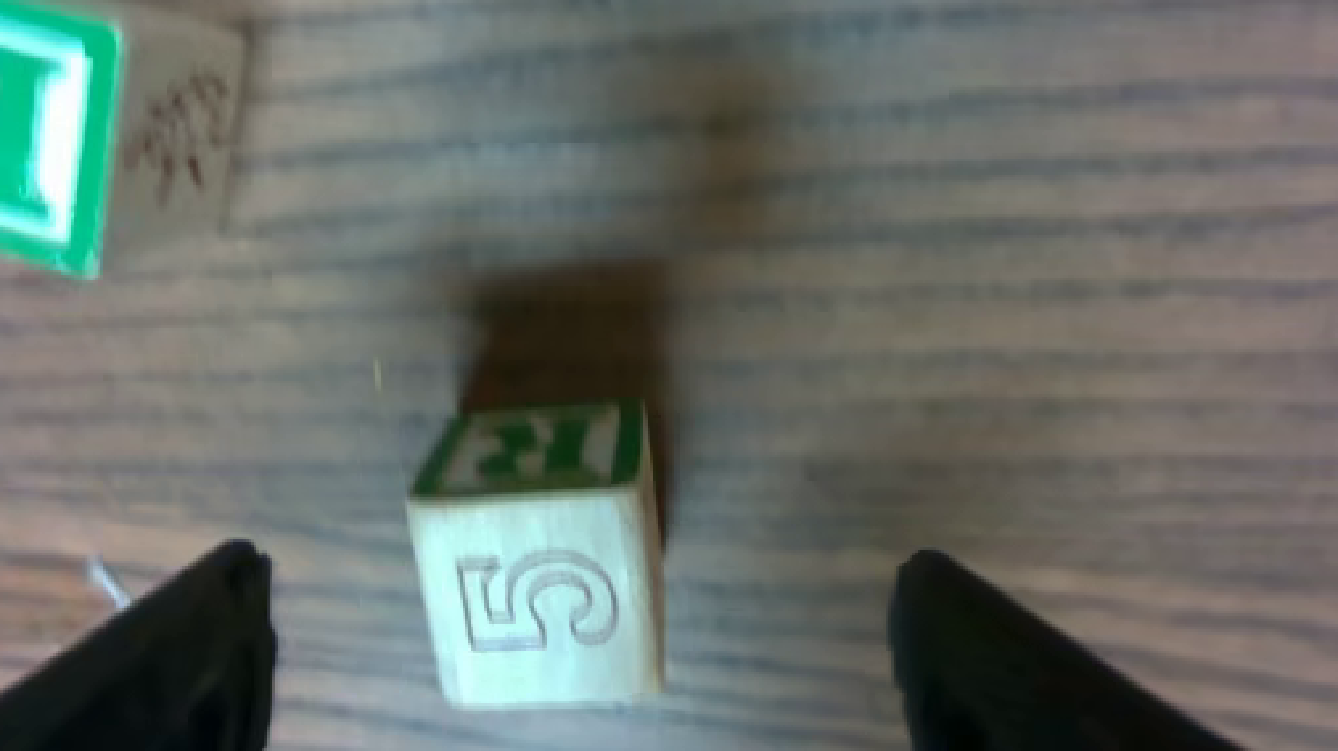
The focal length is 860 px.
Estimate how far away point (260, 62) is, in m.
0.122
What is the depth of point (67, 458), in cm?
14.1
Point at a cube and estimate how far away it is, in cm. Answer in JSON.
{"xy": [532, 503], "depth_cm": 10.4}
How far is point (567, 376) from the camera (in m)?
0.131
